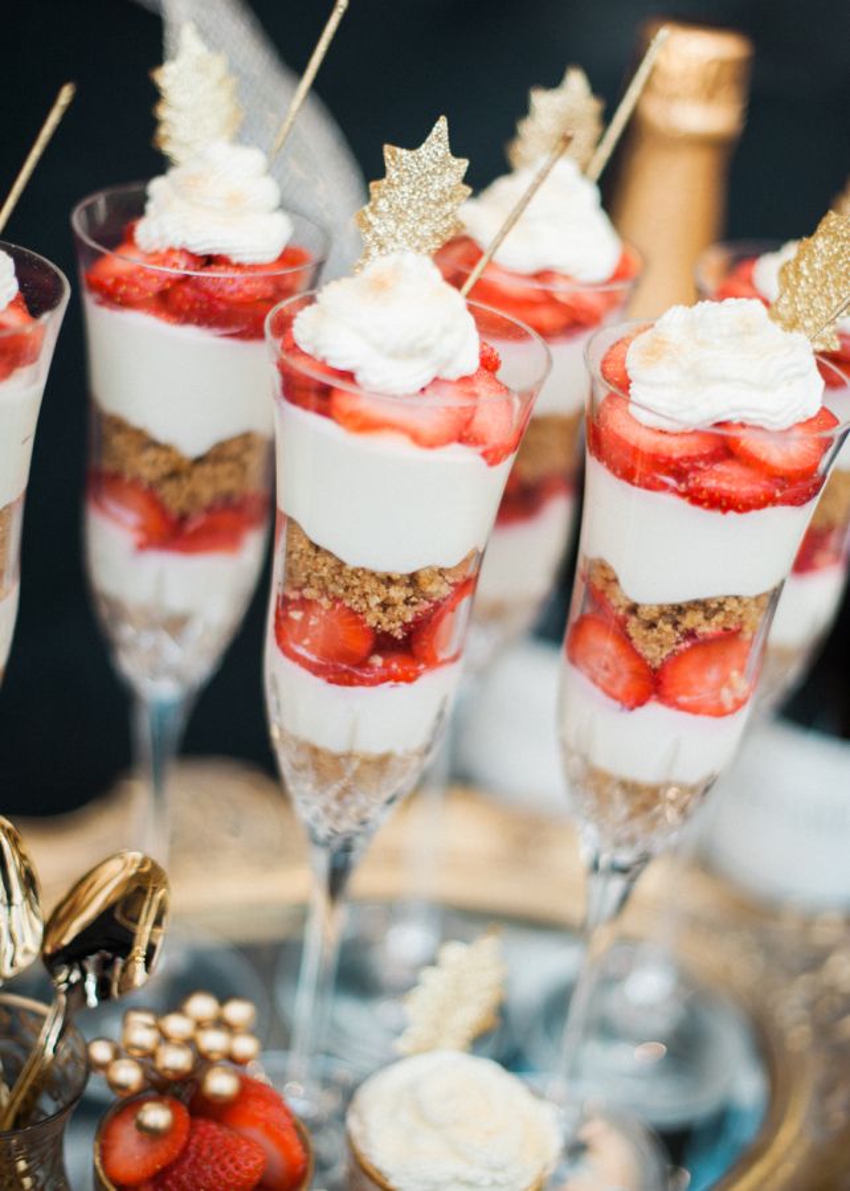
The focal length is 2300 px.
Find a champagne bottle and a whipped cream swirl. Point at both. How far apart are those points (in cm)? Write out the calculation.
Champagne bottle: pixel (681, 158), depth ≈ 73.3 cm
Whipped cream swirl: pixel (722, 368), depth ≈ 52.1 cm
Offset in the image plane ≈ 8.9 cm
Depth offset = 73.3 - 52.1 = 21.2 cm
Straight-line distance = sqrt(offset in the image plane^2 + depth offset^2) = sqrt(8.9^2 + 21.2^2) = 23.0 cm
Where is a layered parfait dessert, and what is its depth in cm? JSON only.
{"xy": [184, 375], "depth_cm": 57.0}
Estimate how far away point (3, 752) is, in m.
0.860
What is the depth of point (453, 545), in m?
0.528
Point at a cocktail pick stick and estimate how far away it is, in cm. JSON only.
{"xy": [517, 212], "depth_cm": 52.6}
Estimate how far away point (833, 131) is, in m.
0.997
